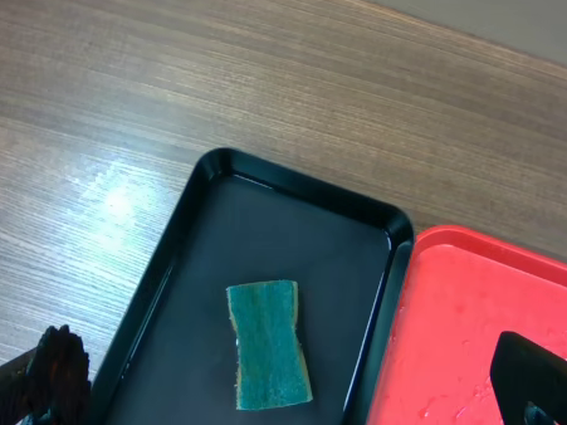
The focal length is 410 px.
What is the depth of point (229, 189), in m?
0.367
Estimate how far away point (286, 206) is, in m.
0.365
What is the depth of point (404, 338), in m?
0.337
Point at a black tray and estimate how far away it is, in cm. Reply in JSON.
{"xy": [268, 224], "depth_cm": 35.9}
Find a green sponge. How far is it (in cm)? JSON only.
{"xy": [273, 386], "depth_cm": 29.3}
